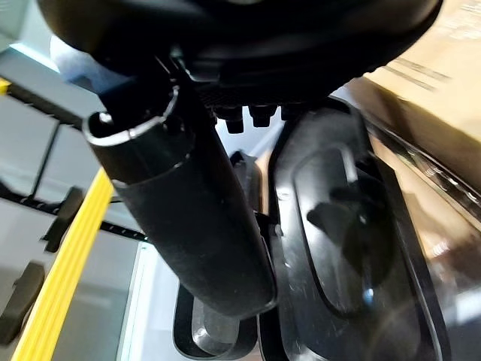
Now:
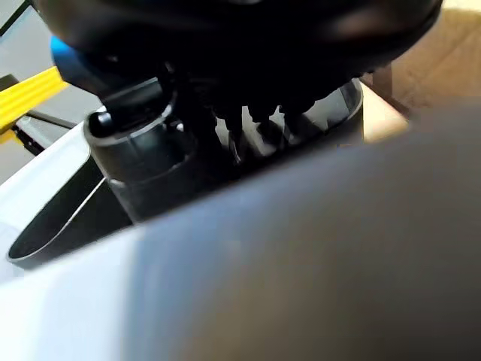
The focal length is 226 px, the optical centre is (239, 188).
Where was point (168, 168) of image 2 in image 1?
on the gripper
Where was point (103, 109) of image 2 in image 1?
on the gripper
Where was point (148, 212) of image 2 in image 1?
on the gripper
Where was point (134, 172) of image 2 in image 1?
on the gripper
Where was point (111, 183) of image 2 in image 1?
on the gripper
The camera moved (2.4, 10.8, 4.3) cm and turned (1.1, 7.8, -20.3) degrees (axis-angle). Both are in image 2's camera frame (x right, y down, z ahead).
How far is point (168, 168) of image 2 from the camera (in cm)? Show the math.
In image 1: it moves with the camera, so can't triangulate
Depth: about 6.2 cm
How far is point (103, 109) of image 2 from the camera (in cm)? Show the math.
In image 1: it moves with the camera, so can't triangulate
Depth: about 6.0 cm
